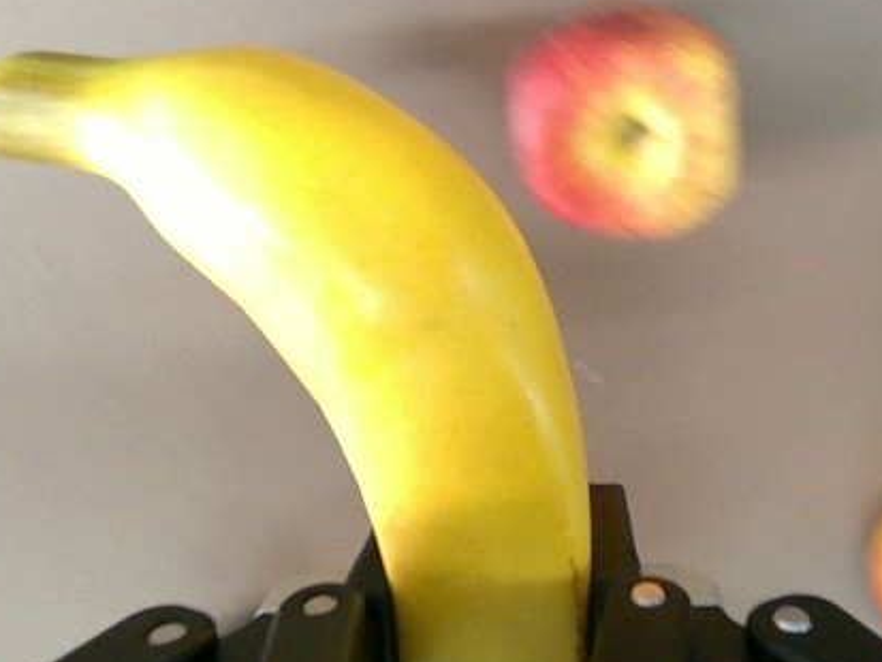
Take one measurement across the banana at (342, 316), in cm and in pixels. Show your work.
Actual size ≈ 10.8 cm
Edges: (151, 57), (582, 642)
Size in the image = √((582 − 151)² + (642 − 57)²) = 727 px
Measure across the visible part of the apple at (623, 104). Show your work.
Actual size ≈ 6.7 cm
Edges: (623, 7), (623, 238)
Size in the image = 238 − 7 = 231 px
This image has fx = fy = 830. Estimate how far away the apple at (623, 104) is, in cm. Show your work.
Distance from the camera = focal length × actual size ÷ size in the image = 830 × 6.7 ÷ 231 = 24.1 cm
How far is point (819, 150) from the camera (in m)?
0.29
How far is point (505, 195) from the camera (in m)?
0.30
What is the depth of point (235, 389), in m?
0.33
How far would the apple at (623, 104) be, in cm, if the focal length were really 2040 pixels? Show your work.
Distance from the camera = focal length × actual size ÷ size in the image = 2040 × 6.7 ÷ 231 = 59.2 cm
